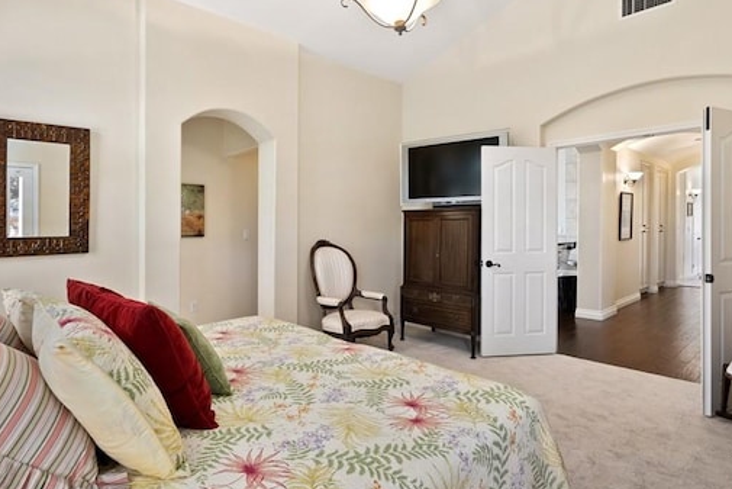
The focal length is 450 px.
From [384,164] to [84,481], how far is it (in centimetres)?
477

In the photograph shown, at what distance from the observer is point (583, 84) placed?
426 centimetres

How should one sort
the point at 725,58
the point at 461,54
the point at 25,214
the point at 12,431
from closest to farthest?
the point at 12,431
the point at 25,214
the point at 725,58
the point at 461,54

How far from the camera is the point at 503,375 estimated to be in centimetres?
383

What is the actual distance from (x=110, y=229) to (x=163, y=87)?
117cm

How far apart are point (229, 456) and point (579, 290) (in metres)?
6.42

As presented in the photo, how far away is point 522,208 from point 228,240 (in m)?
3.29

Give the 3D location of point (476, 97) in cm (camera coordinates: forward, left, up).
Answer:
(495, -117, 157)

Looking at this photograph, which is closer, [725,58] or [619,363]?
[725,58]

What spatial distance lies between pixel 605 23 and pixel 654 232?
5.95 metres

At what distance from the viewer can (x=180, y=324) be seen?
157 centimetres

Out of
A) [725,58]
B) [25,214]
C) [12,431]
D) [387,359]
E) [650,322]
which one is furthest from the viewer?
[650,322]

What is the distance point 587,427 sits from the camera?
283cm

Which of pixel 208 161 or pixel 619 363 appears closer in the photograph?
pixel 619 363

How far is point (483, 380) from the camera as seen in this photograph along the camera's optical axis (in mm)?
1706

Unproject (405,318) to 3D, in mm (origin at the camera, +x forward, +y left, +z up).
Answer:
(4981, -420, -811)

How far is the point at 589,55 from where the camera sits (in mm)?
4219

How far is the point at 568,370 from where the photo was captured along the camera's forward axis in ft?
13.0

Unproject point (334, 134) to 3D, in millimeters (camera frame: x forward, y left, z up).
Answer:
(4864, 350, 1181)

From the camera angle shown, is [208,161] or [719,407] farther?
[208,161]

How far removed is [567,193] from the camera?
7.50 m

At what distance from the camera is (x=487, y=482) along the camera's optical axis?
127 cm

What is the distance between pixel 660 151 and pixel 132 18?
843 cm
